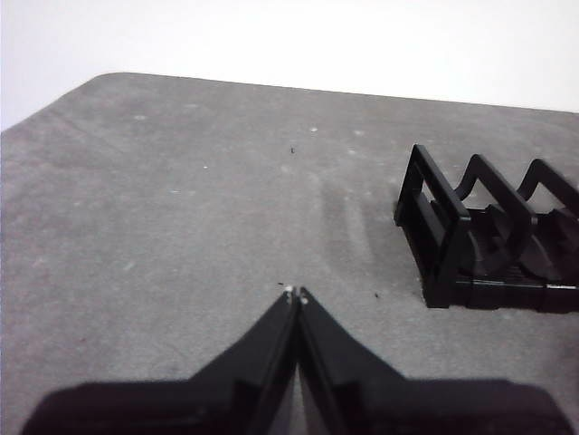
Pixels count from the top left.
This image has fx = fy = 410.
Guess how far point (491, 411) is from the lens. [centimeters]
I'd say 5.2 centimeters.

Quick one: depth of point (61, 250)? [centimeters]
31.9 centimeters.

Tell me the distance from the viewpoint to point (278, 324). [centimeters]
Roughly 10.2 centimeters.

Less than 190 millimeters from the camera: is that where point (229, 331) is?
Nope.

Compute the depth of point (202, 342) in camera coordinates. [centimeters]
That's 25.8 centimeters.

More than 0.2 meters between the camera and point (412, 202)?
Yep.

